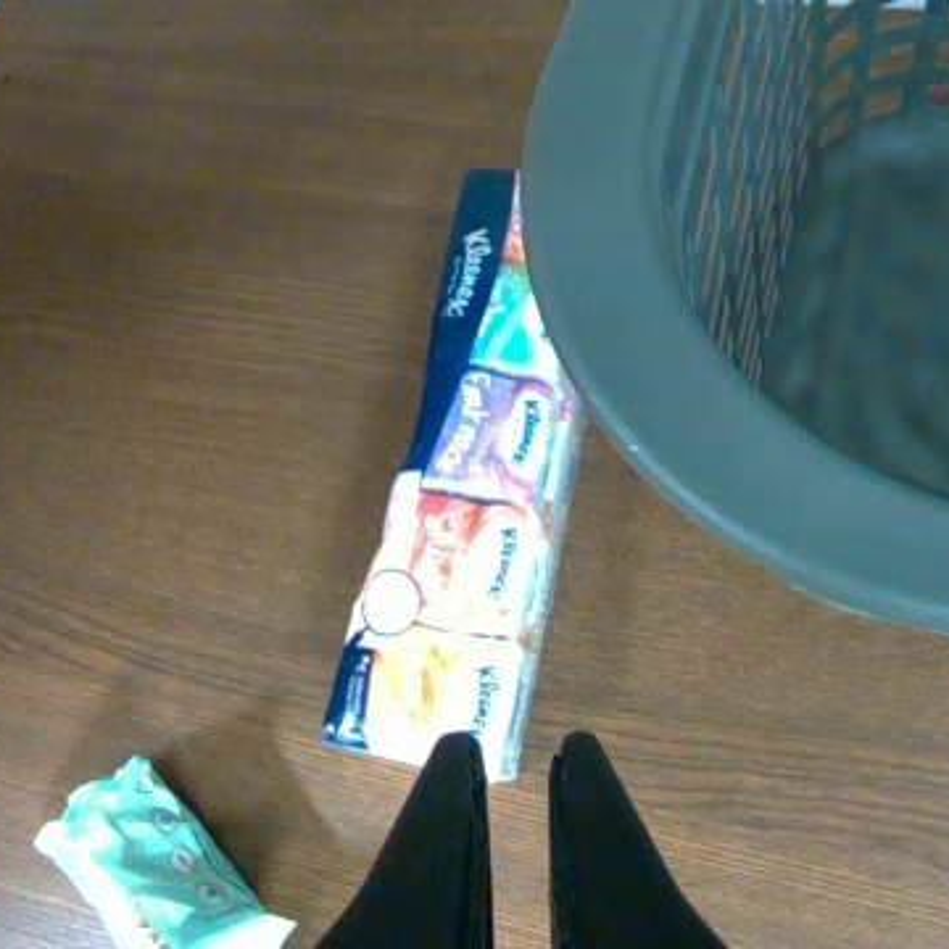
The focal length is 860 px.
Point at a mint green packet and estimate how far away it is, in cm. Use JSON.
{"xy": [127, 844], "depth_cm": 34.5}
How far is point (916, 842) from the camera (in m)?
0.341
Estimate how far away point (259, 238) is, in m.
0.479
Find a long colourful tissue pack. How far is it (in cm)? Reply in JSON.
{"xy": [457, 591], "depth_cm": 34.1}
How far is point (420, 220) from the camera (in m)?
0.465
